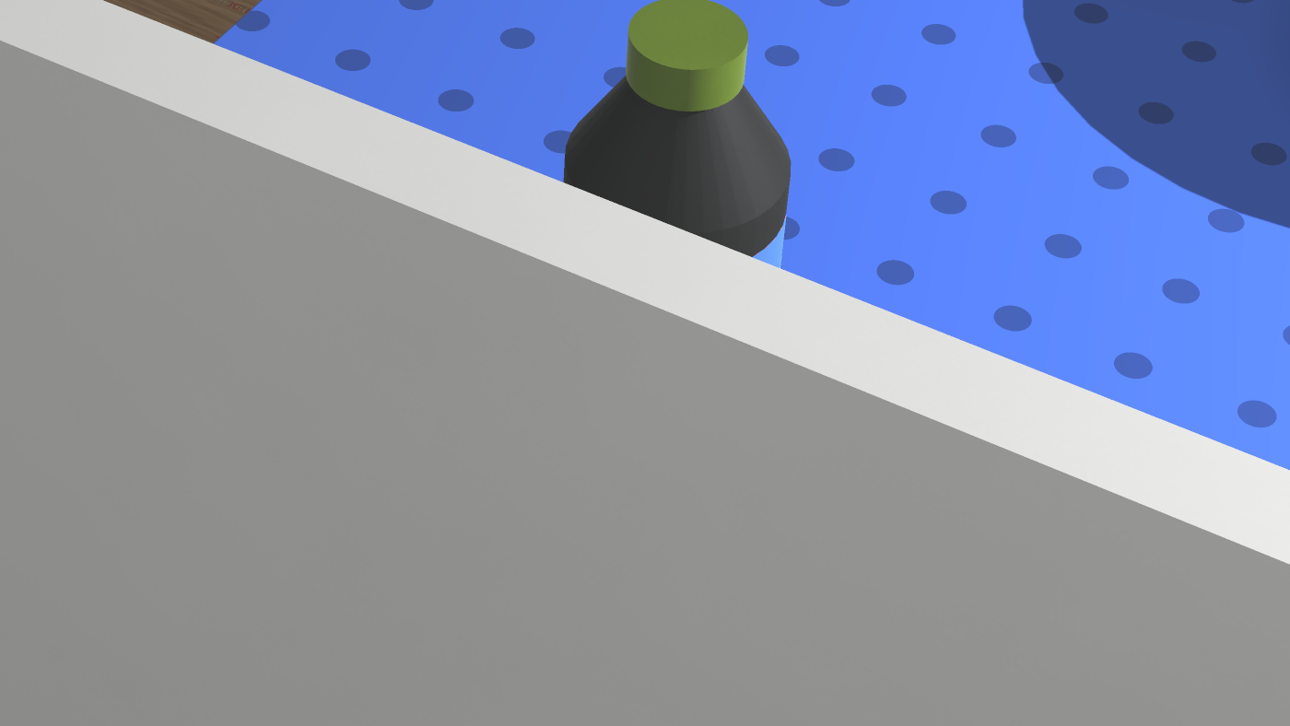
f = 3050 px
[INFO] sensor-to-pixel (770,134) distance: 78.2 cm.
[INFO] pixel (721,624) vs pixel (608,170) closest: Pixel (721,624).
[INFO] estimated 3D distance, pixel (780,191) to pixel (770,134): 1.5 cm.
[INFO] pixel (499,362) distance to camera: 54.2 cm.
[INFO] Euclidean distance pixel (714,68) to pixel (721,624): 22.9 cm.
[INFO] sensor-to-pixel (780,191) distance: 78.0 cm.
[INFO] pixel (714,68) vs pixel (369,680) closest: Pixel (369,680).
